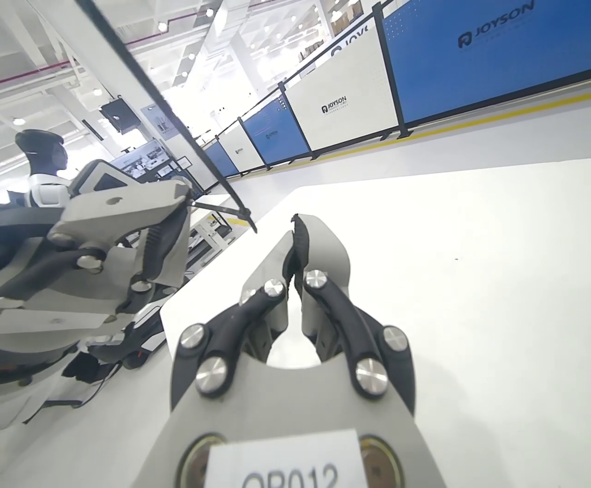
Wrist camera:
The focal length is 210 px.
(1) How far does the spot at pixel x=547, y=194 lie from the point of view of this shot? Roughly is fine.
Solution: roughly 28 cm
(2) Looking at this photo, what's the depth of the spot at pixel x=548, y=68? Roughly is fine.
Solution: roughly 140 cm
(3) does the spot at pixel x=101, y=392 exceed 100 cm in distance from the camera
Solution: yes
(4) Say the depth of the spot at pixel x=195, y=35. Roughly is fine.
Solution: roughly 380 cm
